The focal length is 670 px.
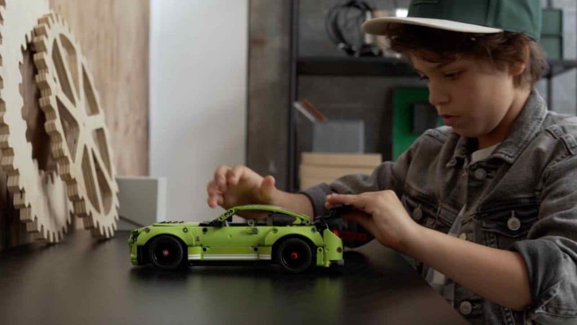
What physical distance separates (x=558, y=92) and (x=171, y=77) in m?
1.67

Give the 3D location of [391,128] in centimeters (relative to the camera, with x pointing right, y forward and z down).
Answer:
(44, 284, -14)

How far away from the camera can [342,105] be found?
2.86 m

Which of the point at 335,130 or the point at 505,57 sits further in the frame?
the point at 335,130

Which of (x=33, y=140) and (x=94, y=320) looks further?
(x=33, y=140)

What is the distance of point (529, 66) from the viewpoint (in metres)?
1.08

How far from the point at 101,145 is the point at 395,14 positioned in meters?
1.48

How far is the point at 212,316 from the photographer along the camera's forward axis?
573 mm

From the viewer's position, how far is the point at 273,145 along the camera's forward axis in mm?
2717

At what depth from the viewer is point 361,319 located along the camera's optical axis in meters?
0.57

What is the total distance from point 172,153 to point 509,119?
4.97 ft

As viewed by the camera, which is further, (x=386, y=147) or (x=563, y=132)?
(x=386, y=147)

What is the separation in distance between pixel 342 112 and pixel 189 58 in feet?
2.42

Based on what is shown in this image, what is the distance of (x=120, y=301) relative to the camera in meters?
0.63

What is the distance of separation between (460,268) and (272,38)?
6.91 feet

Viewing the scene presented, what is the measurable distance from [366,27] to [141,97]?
117 centimetres

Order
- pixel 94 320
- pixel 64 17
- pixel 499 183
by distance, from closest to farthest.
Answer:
pixel 94 320 < pixel 499 183 < pixel 64 17

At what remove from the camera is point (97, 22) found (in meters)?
1.61

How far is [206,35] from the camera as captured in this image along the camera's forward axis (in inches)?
97.1

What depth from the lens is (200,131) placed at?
2438mm

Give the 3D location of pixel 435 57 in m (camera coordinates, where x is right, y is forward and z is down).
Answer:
(0.23, 1.03, -0.16)

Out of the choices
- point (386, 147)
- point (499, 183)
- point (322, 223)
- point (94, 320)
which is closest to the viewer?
point (94, 320)

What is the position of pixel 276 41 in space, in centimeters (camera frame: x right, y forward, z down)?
(-5, 280, -51)
